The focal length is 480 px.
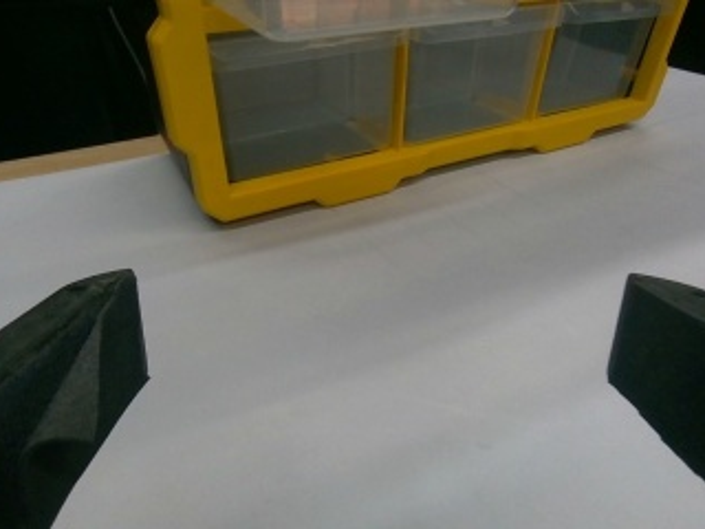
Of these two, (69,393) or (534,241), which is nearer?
(69,393)

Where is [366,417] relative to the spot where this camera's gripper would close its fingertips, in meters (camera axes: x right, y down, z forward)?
(0.001, 0.050, 0.065)

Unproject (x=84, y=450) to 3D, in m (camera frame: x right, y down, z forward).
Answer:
(-0.040, 0.028, 0.069)

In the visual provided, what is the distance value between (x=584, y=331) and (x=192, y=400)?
0.17m

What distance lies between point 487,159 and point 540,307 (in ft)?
0.59

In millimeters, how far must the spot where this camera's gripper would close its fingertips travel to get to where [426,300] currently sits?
127

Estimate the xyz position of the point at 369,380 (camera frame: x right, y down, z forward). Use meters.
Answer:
(0.006, 0.047, 0.194)

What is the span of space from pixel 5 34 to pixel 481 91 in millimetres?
1600

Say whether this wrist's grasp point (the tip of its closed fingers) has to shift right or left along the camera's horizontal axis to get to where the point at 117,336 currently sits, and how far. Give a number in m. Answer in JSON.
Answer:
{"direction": "left", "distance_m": 0.044}

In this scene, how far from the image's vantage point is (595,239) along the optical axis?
11.28 inches

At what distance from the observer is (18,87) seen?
56.31 inches

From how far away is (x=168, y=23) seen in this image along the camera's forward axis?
0.21 metres

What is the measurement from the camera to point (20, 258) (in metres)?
0.26

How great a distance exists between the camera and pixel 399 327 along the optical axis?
0.22 metres

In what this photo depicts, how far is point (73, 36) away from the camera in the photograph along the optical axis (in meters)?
1.36

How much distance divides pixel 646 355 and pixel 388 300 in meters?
0.15

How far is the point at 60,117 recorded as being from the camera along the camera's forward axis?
4.865 ft

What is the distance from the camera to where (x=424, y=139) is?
1.109 feet

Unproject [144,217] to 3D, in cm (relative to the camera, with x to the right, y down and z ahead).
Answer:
(-13.4, -3.0, 30.1)

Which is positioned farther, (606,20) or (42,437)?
(606,20)

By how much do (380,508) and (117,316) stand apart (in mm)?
111

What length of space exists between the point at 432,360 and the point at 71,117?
1664mm

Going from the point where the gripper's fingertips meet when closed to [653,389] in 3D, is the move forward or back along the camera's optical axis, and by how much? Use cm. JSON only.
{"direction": "back", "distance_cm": 2.9}

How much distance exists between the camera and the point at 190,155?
0.25m

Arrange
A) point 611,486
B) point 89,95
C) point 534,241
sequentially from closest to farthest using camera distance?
point 611,486
point 534,241
point 89,95

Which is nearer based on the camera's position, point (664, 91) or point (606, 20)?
point (606, 20)

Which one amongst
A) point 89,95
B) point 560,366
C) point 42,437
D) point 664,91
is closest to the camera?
point 42,437
